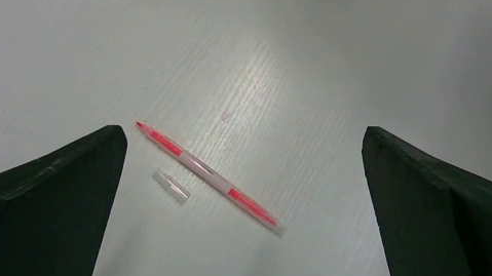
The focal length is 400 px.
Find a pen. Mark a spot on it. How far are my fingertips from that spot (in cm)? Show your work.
Where the fingertips would meet: pixel (241, 134), depth ≈ 14.9 cm
Pen: pixel (209, 178), depth ≈ 31.6 cm
Forward = object depth - fingertip depth = 31.6 - 14.9 = 16.7 cm
Right of the fingertips ≈ -3.2 cm
Down from the fingertips ≈ 5.3 cm
Distance = sqrt(forward^2 + right^2 + down^2) = sqrt(16.7^2 + (-3.2)^2 + 5.3^2) = 17.8 cm
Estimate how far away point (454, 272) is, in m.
0.08
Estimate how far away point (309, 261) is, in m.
0.31
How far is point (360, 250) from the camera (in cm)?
32.1
